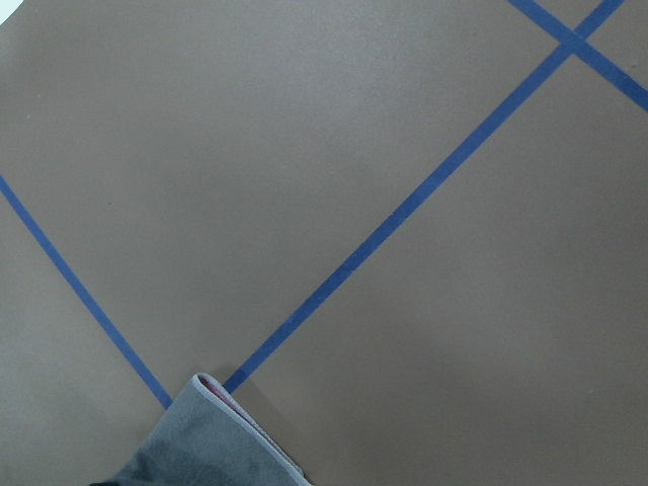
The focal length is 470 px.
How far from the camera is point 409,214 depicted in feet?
1.08

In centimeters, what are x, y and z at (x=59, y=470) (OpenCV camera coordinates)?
(-23.3, 20.1, 40.8)

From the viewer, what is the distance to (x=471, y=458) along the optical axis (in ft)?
1.03

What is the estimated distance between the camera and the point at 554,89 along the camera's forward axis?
307 mm

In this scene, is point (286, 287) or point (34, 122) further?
point (34, 122)

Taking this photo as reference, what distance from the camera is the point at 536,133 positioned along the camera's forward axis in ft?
1.01

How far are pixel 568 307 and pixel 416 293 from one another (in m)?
0.10

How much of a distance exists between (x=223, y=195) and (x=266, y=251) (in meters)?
0.06

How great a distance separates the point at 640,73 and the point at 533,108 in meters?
0.07

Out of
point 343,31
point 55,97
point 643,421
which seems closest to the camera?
point 643,421

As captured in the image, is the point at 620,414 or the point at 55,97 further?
the point at 55,97

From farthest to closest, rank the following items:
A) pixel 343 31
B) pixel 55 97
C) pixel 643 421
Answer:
pixel 55 97 > pixel 343 31 > pixel 643 421

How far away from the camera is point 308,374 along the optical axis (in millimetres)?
347

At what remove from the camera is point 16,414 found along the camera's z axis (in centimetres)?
42.4

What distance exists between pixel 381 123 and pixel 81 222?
10.82 inches

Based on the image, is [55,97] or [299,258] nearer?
[299,258]

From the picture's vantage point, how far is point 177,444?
34.4 cm

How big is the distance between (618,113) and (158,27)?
1.175 ft

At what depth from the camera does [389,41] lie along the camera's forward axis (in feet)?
1.11

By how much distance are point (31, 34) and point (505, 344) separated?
492 millimetres

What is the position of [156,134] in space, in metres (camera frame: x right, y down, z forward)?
(-0.141, -0.090, 0.394)

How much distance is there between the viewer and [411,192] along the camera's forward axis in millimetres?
331

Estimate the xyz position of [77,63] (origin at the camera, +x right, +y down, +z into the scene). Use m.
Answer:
(-0.223, -0.161, 0.421)
